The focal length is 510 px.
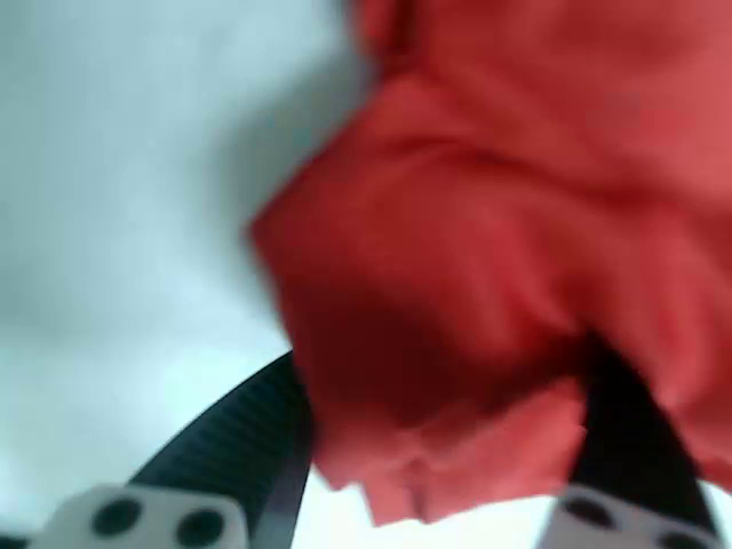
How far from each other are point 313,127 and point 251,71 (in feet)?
0.046

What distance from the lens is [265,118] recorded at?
3.71 inches

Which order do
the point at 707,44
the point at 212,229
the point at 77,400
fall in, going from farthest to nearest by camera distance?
the point at 77,400 > the point at 212,229 > the point at 707,44

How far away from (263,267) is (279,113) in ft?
0.104

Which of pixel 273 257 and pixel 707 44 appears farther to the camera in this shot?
pixel 273 257

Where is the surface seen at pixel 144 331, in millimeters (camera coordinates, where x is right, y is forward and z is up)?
(-54, 118, -13)

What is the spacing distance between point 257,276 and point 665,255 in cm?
8.1

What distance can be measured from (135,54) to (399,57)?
0.152 feet

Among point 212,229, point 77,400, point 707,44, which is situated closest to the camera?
point 707,44

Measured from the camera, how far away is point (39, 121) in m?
0.097

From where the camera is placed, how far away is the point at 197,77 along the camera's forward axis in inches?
3.61

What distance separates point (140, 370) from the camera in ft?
0.407

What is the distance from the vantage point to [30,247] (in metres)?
0.110

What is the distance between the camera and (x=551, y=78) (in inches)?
3.46

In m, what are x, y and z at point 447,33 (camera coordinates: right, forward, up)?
(0.011, 0.086, 0.040)

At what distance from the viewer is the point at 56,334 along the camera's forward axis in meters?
0.120

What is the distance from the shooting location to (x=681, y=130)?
0.091 meters

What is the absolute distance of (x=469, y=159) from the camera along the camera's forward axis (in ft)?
0.314

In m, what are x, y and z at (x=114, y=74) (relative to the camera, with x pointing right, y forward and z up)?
(-0.047, 0.092, 0.036)

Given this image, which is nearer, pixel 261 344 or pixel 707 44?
pixel 707 44

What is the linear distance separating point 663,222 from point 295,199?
70mm

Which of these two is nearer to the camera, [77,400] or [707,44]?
[707,44]
